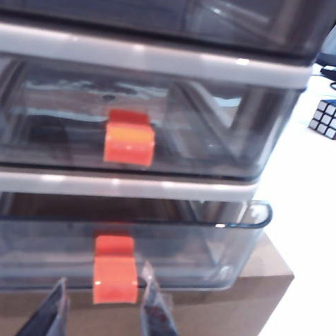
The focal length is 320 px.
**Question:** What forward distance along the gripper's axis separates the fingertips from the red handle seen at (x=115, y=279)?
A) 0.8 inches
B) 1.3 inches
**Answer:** A) 0.8 inches

